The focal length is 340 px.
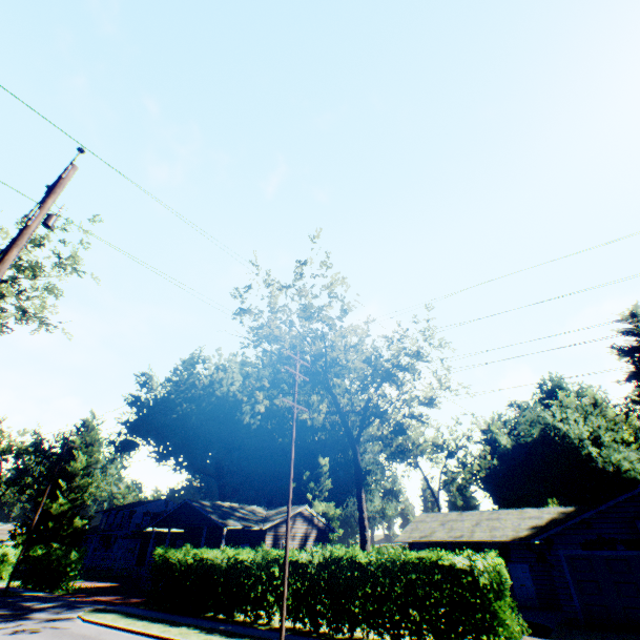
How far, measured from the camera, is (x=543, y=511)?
25.4 m

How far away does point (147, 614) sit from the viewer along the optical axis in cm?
1748

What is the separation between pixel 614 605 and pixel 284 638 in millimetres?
15578

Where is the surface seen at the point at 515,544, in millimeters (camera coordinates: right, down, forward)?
(13235, 15331, 22312)

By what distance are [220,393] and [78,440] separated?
858 inches

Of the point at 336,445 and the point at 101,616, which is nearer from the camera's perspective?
the point at 101,616

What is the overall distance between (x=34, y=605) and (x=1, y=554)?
20.2 meters

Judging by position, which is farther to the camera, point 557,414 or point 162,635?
point 557,414

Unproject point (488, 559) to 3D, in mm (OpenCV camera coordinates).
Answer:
(5924, 8494, 11614)

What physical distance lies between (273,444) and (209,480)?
24.7 metres

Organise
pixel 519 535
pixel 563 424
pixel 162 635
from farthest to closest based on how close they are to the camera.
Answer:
1. pixel 563 424
2. pixel 519 535
3. pixel 162 635

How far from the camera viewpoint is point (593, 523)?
17.2 metres

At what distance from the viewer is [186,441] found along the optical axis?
52756 millimetres

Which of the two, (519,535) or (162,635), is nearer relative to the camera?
(162,635)

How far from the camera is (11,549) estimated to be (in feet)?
112

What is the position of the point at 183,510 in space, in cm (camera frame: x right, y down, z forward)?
(-1272, 1790, 3126)

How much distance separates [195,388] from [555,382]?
72.7 meters

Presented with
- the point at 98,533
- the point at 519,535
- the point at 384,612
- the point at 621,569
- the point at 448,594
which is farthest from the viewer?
the point at 98,533

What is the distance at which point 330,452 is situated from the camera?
5798 cm

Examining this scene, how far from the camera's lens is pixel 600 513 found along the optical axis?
56.4ft

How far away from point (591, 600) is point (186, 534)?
3574 cm

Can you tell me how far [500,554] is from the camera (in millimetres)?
22531

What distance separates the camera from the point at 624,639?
13.4 m
